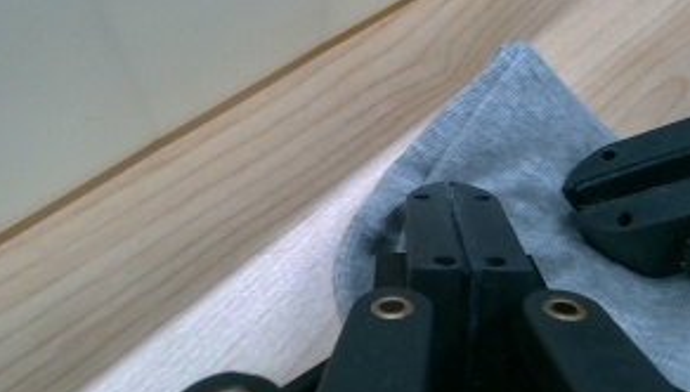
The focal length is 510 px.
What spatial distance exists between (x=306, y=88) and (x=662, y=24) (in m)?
0.133

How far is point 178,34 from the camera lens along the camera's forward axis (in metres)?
0.119

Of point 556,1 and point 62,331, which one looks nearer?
point 62,331

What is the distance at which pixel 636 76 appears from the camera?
160 millimetres

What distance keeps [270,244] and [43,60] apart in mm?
58

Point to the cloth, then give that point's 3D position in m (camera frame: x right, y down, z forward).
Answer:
[511,138], at (0.034, -0.012, 0.100)

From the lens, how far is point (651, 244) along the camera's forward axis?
3.78 inches

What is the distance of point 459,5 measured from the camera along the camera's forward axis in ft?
0.589

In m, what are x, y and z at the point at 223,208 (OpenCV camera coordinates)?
(-0.030, 0.003, 0.131)

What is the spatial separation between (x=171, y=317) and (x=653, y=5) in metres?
0.195

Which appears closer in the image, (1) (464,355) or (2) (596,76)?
(1) (464,355)

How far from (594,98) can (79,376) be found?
15.5 centimetres

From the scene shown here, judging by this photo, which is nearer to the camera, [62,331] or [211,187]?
[62,331]

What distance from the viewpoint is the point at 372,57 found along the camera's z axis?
16.3 centimetres

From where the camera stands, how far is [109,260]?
123mm

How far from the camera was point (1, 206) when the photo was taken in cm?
11.8

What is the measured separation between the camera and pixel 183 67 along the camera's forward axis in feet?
0.414

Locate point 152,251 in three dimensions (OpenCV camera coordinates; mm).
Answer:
(-44, 13, 125)
